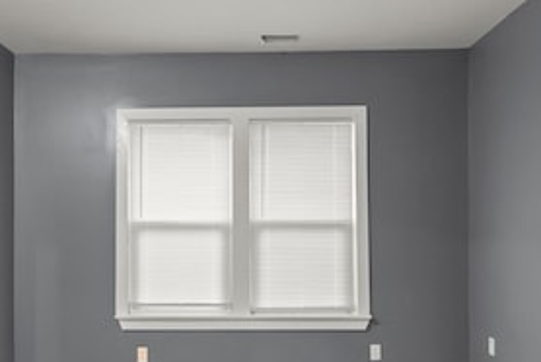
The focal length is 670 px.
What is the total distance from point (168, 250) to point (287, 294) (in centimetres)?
96

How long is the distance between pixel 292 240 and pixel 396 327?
101 centimetres

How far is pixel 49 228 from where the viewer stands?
5.00m

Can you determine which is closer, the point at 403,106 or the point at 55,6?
the point at 55,6

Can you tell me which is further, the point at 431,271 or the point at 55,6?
the point at 431,271

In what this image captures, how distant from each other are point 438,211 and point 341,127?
3.16 ft

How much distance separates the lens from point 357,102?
518 cm

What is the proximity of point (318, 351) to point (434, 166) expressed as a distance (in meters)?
1.64

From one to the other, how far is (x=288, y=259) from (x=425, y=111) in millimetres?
1508

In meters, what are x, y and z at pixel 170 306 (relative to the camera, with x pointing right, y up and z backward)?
(-0.77, -0.96, -5.02)

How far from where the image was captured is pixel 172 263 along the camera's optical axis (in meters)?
5.06

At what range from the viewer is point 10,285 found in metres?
4.86

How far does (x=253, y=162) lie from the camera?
5.13 meters

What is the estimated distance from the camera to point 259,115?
512 cm

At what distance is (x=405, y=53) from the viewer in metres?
5.25

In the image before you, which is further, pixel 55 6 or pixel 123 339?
pixel 123 339

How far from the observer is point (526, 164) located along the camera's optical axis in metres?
4.19

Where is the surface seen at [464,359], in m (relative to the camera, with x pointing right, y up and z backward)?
(1.45, -1.34, -5.06)

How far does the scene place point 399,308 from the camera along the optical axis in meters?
5.06

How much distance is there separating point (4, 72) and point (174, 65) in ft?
4.07

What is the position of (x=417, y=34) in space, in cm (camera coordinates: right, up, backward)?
(100, 100, -484)
